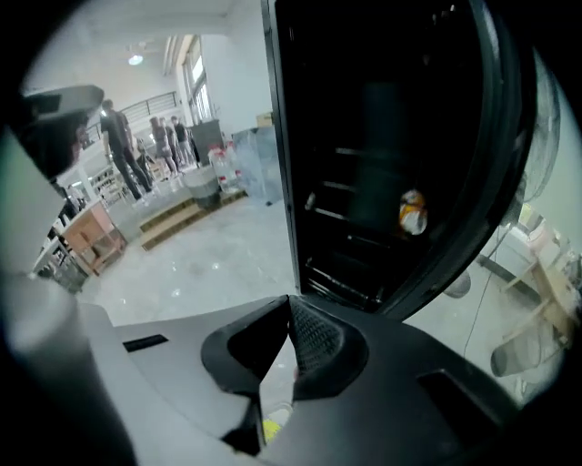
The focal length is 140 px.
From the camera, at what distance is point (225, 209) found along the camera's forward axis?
5.033 feet

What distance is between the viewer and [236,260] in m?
0.927

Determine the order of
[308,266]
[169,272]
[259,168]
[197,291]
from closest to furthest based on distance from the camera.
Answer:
1. [308,266]
2. [197,291]
3. [169,272]
4. [259,168]

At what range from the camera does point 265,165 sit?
125.3 centimetres

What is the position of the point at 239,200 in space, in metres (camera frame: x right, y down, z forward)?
(-0.676, -0.375, 1.685)

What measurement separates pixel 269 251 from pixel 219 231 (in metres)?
0.598

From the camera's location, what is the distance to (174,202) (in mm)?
1486

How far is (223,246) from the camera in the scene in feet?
3.465

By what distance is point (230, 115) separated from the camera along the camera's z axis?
1.888 meters

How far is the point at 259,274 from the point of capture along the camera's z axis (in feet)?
2.722

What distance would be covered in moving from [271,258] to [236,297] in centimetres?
33.0

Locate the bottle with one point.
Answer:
[413,211]

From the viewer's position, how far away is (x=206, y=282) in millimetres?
794

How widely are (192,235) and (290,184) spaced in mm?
1359

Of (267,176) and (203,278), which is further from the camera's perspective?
(267,176)

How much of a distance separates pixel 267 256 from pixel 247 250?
0.175 m

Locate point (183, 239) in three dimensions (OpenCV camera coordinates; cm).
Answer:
(-109.3, 10.1, 116.5)

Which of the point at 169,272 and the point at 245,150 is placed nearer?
the point at 169,272
